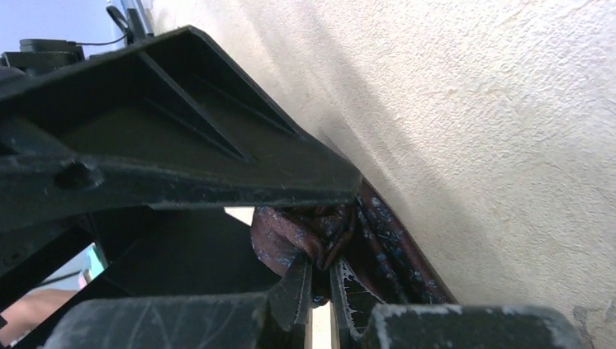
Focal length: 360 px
The depth of the spot at pixel (x=115, y=278) is 15 centimeters.
Looking through the camera, the spot at pixel (x=357, y=219) is about 14 centimeters away.
Between the spot at pixel (x=122, y=226) and the spot at pixel (x=600, y=316), the greater distance from the camera belongs to the spot at pixel (x=122, y=226).
